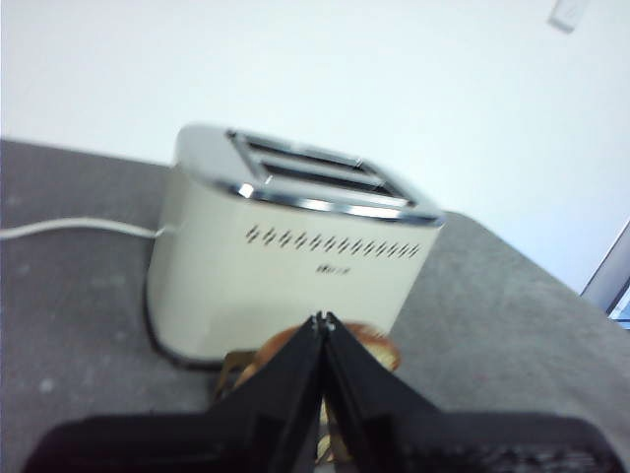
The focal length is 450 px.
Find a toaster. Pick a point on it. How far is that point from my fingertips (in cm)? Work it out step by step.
Where the fingertips would meet: at (322, 327), depth ≈ 13.3 cm
Toaster: at (283, 231), depth ≈ 34.1 cm
Forward = object depth - fingertip depth = 34.1 - 13.3 = 20.8 cm
Right of the fingertips ≈ -3.0 cm
Down from the fingertips ≈ -3.1 cm
Distance = √(forward² + right² + down²) = √(20.8² + (-3.0)² + (-3.1)²) = 21.2 cm
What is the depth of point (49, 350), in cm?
36.6
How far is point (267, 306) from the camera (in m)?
0.374
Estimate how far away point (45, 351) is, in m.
0.363
